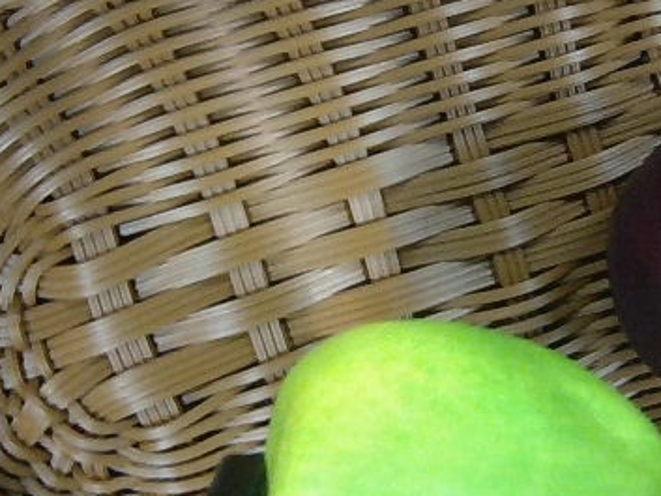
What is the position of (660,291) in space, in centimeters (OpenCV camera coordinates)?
(7.4, 1.0, 19.1)

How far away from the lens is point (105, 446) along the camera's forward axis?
233 mm

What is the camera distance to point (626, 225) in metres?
0.20

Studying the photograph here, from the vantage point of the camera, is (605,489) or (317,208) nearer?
(605,489)

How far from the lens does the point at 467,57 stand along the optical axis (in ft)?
0.73

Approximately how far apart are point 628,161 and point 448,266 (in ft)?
0.19

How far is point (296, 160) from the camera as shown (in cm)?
22.2

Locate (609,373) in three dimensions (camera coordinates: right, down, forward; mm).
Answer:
(79, 36, 246)

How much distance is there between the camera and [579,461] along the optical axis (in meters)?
0.14

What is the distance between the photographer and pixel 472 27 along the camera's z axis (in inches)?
8.67

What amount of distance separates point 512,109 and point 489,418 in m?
0.11

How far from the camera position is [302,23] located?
21.6 centimetres

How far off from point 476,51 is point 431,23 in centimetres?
1.4

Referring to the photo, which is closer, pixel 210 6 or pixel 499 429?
pixel 499 429

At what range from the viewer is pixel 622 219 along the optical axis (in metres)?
0.21

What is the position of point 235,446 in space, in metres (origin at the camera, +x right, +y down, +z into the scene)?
(-0.025, 0.052, 0.236)

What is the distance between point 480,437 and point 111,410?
122 mm

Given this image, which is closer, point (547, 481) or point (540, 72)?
point (547, 481)

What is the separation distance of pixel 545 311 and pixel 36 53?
0.15 m

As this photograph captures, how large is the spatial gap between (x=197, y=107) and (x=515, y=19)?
0.09m

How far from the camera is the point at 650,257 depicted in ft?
0.63
